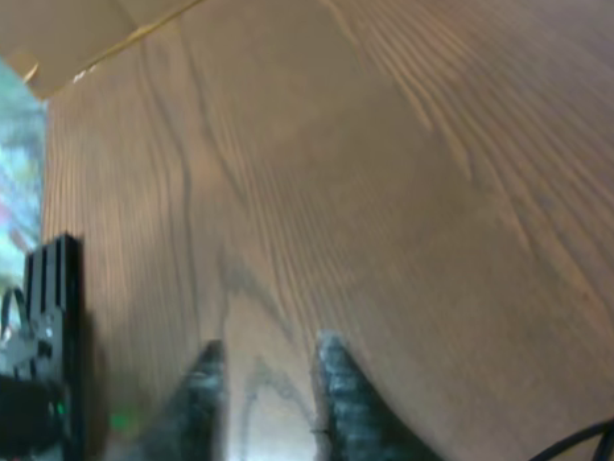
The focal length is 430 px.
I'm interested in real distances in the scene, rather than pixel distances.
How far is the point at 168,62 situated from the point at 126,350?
0.422m

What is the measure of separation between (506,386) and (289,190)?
0.236m

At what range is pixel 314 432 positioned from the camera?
0.983 ft

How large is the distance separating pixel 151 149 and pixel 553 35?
1.426 feet

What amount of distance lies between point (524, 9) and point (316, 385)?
1.306 ft

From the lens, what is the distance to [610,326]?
0.280m

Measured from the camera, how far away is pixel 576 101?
36.3 cm

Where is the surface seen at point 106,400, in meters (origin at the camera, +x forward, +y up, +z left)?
(0.362, -0.151, 0.178)

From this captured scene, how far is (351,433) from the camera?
67 mm

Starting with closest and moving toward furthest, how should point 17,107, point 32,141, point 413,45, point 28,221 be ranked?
point 413,45 → point 17,107 → point 32,141 → point 28,221

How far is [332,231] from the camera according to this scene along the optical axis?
0.376 m

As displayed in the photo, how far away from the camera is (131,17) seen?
0.646m

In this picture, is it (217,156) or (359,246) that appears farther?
(217,156)

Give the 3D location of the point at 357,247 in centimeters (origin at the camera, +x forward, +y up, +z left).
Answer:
(36.0, -1.4, -4.0)

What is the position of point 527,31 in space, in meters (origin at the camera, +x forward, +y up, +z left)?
(0.415, 0.185, -0.202)

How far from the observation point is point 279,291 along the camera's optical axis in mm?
363

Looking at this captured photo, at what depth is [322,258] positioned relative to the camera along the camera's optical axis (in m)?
0.366

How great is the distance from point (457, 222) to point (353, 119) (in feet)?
0.502

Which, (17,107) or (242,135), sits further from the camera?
(17,107)

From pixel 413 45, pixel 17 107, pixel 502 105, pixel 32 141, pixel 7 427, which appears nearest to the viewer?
pixel 7 427

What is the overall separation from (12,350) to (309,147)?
35.0cm

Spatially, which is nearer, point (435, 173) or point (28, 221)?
point (435, 173)

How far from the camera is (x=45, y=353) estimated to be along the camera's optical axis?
0.369 metres
